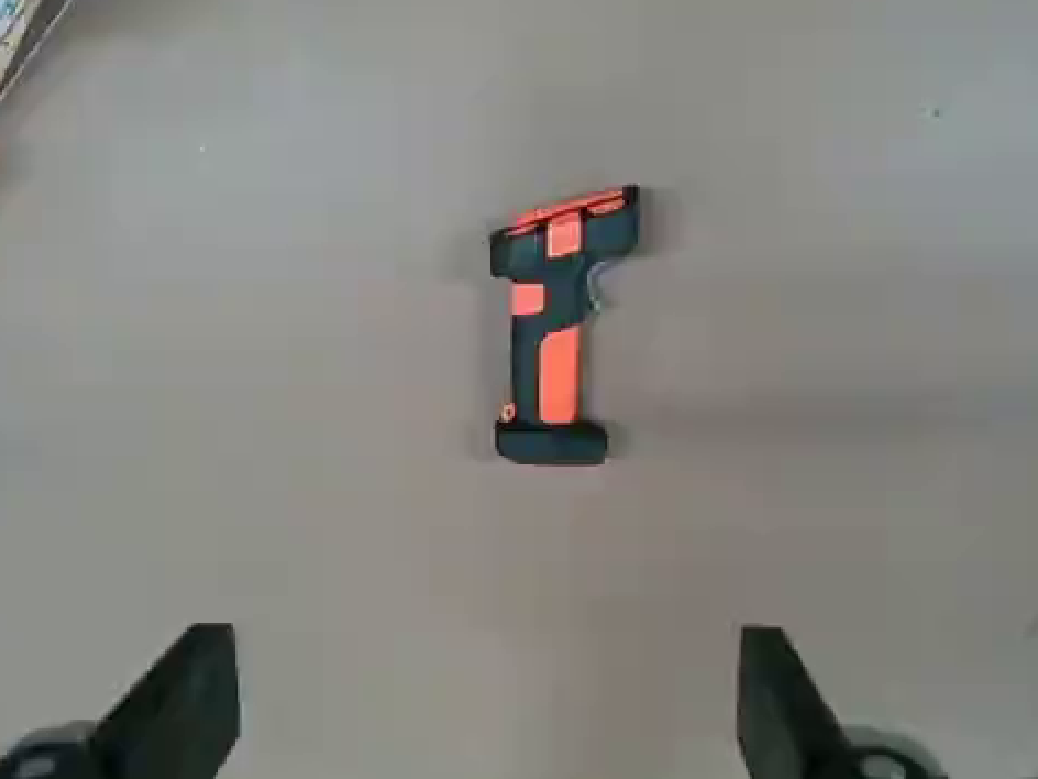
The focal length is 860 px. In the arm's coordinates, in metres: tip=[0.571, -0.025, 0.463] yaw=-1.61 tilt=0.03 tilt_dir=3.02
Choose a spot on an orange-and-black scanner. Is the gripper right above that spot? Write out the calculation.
Orange-and-black scanner: pixel (550, 251)
Where the gripper would land: (538, 337)
Offset right in the image: about 0.009 m
Offset up in the image: about 0.059 m
Image right, in the arm's axes = (cos(yaw), sin(yaw)) = (cos(-1.61), sin(-1.61)) = (-0.039, -0.999)
Image up, in the arm's axes = (-sin(yaw), cos(yaw)) = (0.999, -0.039)
Move = offset right * image right + offset up * image up = 0.009 * (-0.039, -0.999) + 0.059 * (0.999, -0.039) = (0.059, -0.011) m
New position = tip + move = (0.571, -0.025) + (0.059, -0.011) = (0.630, -0.036) m
Distance to move = sqrt(0.059^2 + (-0.011)^2) = 0.060 m
Lined up (within 0.02 m)? 0.060 >= 0.02, so no
